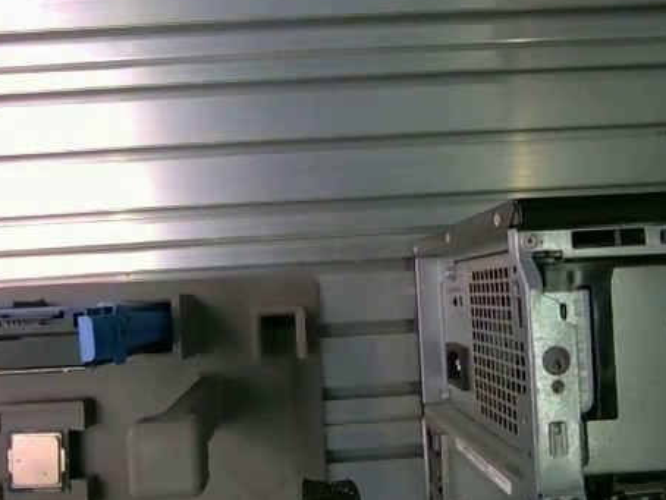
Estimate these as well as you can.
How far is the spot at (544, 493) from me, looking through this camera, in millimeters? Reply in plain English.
In camera coordinates, the spot at (544, 493) has a depth of 196 millimeters.
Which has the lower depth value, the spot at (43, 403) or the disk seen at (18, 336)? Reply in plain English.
Weighing the spot at (43, 403) against the disk seen at (18, 336) for camera distance, the nearer is the disk seen at (18, 336).
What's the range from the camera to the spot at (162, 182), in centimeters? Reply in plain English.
In camera coordinates, the spot at (162, 182) has a depth of 36.7 centimeters.
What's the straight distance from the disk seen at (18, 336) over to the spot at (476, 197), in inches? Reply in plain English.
The direct distance between the disk seen at (18, 336) and the spot at (476, 197) works out to 11.0 inches.
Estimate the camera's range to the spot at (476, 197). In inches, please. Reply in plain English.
The estimated depth of the spot at (476, 197) from the camera is 15.0 inches.
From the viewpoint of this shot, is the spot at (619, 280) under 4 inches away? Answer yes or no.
no
